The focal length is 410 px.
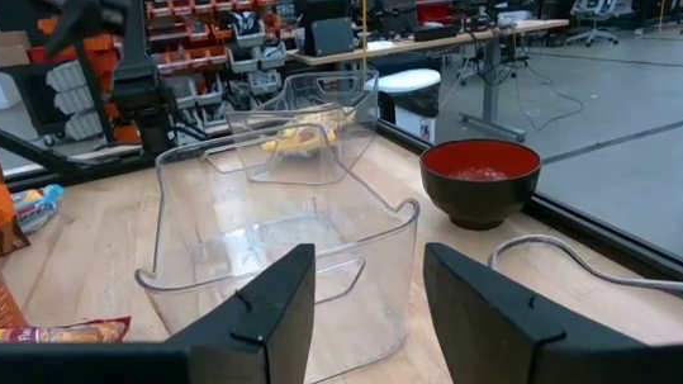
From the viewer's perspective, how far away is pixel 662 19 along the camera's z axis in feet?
17.265

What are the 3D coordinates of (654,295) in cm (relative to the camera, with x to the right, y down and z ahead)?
(23.2, 7.7, 30.9)

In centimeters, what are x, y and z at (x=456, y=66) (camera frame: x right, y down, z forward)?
(119.6, -131.0, 429.2)

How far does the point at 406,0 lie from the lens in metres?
3.113

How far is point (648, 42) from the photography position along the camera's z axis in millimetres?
5104

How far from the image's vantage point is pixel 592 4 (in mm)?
5165

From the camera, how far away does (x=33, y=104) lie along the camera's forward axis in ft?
11.286

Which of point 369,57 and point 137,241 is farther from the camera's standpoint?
point 369,57

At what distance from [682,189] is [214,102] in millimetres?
2396

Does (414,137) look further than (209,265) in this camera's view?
Yes

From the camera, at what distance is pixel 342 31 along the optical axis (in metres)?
2.241

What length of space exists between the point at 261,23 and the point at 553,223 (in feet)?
6.651

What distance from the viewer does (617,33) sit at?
5.281 m

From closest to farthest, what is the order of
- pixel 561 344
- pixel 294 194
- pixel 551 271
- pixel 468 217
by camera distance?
pixel 561 344, pixel 551 271, pixel 468 217, pixel 294 194

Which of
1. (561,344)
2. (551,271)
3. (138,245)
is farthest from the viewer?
(138,245)

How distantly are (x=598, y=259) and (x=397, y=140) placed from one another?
1.244 feet

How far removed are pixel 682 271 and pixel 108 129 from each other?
2.667m

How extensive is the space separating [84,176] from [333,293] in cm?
59.7

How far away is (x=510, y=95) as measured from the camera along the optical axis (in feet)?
12.280

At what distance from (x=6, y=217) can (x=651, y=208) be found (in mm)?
2289

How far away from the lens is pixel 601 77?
398.2 centimetres

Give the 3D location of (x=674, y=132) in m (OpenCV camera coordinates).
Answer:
(2.100, -0.376, 2.623)

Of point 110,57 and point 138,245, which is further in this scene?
point 110,57
